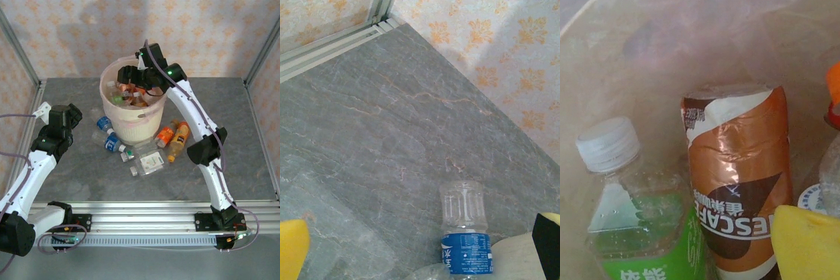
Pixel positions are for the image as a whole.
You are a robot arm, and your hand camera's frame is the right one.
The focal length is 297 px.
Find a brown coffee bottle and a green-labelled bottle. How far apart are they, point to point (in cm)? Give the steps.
Brown coffee bottle: pixel (740, 178), depth ≈ 14.8 cm
Green-labelled bottle: pixel (635, 232), depth ≈ 15.4 cm
Offset in the image plane ≈ 6.1 cm
Depth offset = 15.4 - 14.8 = 0.6 cm
Distance = √(offset in the image plane² + depth offset²) = √(6.1² + 0.6²) = 6.1 cm
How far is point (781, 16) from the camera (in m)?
0.130
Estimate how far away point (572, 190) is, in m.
0.166
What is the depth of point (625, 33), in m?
0.132
